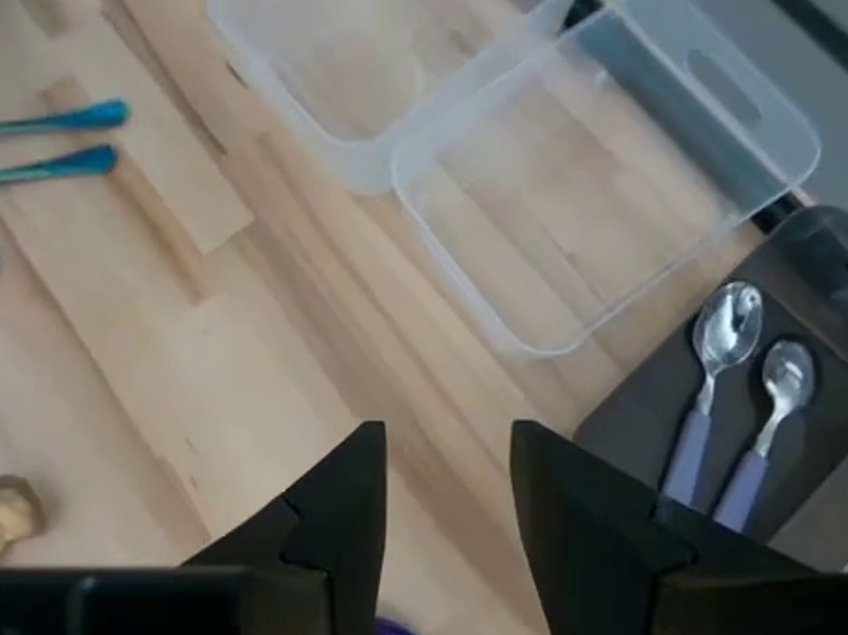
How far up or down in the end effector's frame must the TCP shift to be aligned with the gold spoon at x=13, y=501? down 15 centimetres
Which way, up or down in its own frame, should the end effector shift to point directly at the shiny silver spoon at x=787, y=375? down
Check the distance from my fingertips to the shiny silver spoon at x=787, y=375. about 32 centimetres
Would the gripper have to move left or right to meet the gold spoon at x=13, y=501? left
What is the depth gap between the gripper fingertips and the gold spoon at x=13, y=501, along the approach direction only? about 19 centimetres
